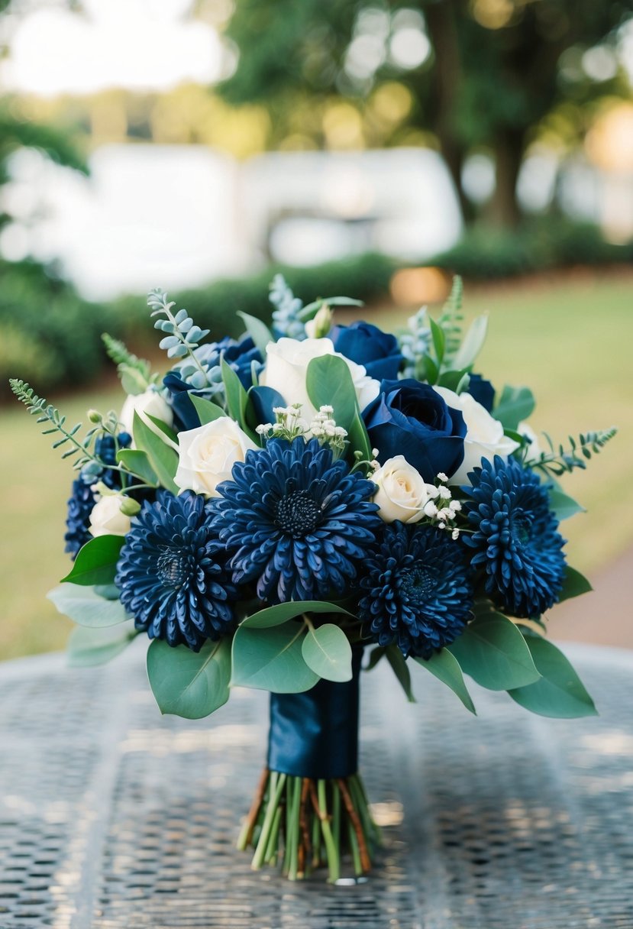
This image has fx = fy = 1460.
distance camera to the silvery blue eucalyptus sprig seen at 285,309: 97 centimeters
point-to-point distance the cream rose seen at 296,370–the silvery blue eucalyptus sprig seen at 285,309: 11 centimeters
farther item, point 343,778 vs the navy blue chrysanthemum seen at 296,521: point 343,778
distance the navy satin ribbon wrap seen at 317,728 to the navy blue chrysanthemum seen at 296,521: 17 centimeters
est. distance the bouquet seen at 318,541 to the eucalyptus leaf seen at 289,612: 4 centimeters
